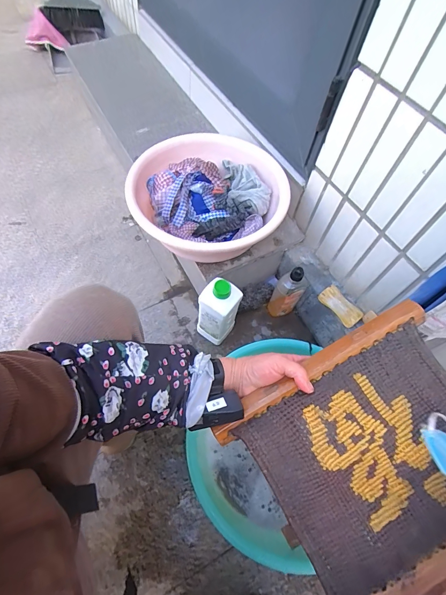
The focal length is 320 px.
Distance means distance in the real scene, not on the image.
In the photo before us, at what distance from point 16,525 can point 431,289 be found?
2.070ft

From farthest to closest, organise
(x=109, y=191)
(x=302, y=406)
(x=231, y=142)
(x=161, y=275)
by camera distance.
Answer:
(x=109, y=191) > (x=161, y=275) > (x=231, y=142) > (x=302, y=406)

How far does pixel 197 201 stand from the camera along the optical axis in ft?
2.477

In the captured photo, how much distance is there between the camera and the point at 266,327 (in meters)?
0.926

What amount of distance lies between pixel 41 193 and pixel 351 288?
1045mm

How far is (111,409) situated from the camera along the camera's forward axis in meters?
0.344

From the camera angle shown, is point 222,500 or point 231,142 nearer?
point 222,500

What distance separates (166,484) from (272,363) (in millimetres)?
481

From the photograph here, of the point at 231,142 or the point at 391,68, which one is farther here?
the point at 231,142

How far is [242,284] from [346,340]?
1.586 ft

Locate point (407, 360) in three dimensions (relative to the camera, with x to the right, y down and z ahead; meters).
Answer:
(0.251, 0.086, 0.440)

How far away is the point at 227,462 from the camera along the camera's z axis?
720 mm

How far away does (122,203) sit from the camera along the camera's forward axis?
3.564 feet

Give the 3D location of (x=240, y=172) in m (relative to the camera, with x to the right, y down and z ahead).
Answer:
(0.043, -0.317, 0.816)

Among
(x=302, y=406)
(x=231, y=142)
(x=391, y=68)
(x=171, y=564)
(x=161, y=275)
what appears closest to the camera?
(x=302, y=406)

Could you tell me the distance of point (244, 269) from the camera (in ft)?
2.751

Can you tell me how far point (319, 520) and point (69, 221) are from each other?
103.9 cm

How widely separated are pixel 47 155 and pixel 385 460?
1.343 metres

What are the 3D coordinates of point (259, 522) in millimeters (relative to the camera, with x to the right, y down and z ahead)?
(76, 475, 661)

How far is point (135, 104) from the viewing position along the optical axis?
1.198m

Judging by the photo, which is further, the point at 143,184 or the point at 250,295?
the point at 250,295

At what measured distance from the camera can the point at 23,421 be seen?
24.3 centimetres

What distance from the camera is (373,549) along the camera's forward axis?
365 millimetres
